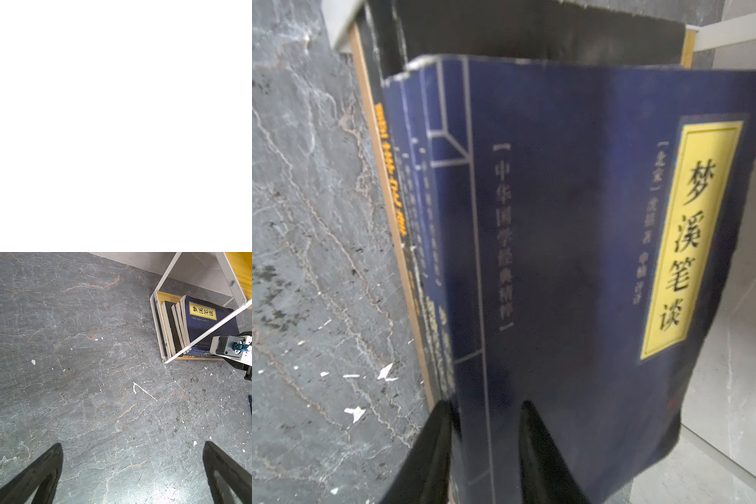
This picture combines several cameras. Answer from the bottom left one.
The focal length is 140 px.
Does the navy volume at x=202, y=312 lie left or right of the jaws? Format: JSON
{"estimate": "right"}
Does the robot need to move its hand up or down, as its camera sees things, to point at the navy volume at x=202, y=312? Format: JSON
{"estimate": "up"}
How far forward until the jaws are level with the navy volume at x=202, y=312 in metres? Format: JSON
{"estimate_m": 0.32}
